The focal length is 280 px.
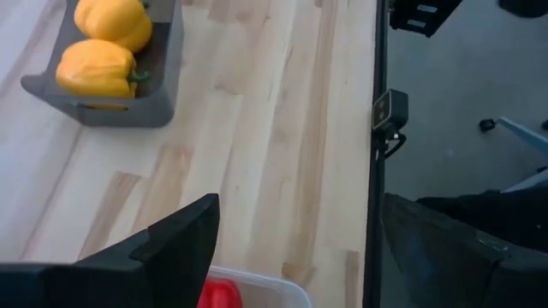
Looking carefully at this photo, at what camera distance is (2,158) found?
32.5cm

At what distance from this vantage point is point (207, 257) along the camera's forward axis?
9.3cm

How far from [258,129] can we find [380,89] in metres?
0.203

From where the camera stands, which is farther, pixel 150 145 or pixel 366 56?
pixel 366 56

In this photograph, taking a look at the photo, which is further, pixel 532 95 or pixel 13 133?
pixel 532 95

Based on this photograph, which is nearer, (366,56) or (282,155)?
(282,155)

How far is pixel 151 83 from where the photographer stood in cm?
37.8

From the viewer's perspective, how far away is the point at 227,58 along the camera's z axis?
412 millimetres

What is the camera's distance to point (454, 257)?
6.8 cm

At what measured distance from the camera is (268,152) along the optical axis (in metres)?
0.368

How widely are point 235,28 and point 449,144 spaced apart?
133.1 centimetres

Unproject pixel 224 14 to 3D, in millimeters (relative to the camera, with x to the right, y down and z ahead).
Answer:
(-83, -227, 441)

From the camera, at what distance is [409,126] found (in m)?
1.382

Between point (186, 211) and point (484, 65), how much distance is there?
2023 mm

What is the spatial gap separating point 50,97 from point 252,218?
0.817ft

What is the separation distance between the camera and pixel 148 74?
350 mm

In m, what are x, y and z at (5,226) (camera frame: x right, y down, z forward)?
(-0.296, 0.076, 0.300)
